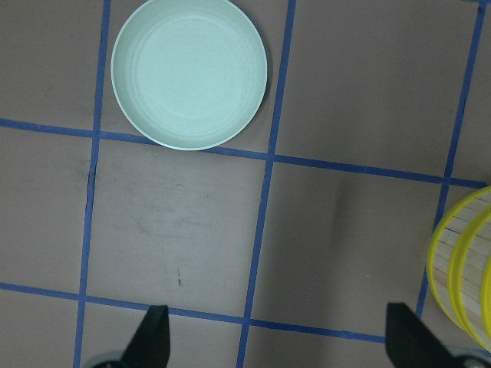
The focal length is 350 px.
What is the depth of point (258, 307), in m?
0.51
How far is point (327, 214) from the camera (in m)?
0.49
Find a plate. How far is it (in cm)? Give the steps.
Pixel: (190, 72)
Edges: (111, 75), (267, 75)
Apparent size = 267 - 111 = 156 px
Physical size ~ 20.2 cm
Depth = focal length * physical size / apparent size = 350 * 20.2 / 156 = 45.3 cm
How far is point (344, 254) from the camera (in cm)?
50.1
